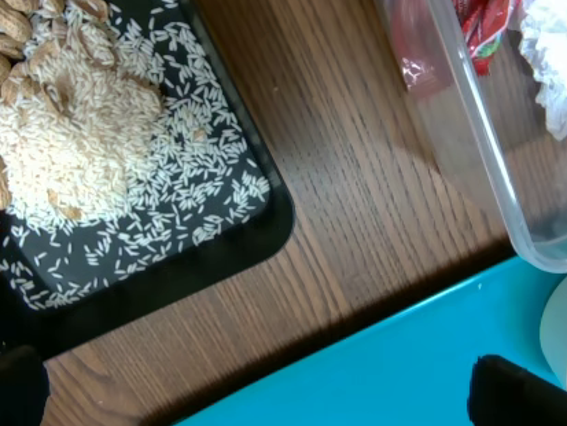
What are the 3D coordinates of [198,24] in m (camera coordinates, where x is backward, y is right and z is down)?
(-0.218, -0.042, -0.093)

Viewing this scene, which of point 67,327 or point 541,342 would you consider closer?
point 67,327

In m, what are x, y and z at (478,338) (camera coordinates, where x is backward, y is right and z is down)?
(-0.298, 0.127, 0.082)

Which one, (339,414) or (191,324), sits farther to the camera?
(339,414)

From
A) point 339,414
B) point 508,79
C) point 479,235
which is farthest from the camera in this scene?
point 339,414

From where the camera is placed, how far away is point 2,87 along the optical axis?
0.213m

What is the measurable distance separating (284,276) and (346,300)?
43 mm

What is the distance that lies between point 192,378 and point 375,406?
4.97 inches

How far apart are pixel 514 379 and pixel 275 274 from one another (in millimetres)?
197

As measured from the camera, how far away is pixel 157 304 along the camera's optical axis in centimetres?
24.7

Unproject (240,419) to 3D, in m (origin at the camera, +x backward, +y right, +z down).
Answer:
(-0.305, -0.030, 0.142)

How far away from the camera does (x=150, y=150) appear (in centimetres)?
23.7

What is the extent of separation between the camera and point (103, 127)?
0.737ft

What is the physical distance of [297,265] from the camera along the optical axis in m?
0.274

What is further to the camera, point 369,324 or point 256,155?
point 369,324

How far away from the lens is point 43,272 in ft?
0.843

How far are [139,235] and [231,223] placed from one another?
0.054 meters

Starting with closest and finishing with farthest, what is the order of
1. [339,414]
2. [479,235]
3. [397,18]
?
[397,18], [479,235], [339,414]

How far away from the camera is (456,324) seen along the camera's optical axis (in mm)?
293

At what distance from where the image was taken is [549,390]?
0.077 metres

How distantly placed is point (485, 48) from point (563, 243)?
10.4 centimetres

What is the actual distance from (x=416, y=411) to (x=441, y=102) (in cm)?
20.9

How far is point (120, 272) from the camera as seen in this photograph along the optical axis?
262 mm
